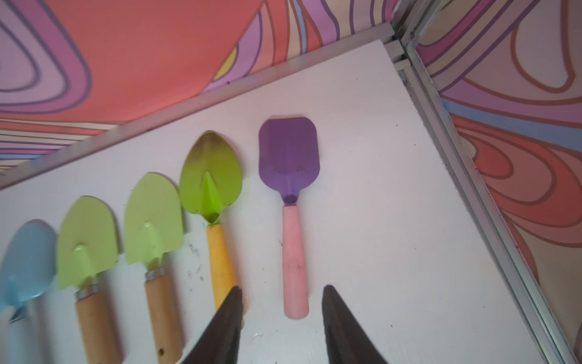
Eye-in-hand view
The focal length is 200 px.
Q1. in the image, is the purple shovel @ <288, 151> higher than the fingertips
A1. Yes

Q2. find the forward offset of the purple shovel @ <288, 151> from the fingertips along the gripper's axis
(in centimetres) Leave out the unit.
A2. 15.1

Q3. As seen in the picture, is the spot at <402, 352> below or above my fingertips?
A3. Below

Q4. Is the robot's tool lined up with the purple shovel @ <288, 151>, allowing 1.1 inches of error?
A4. Yes

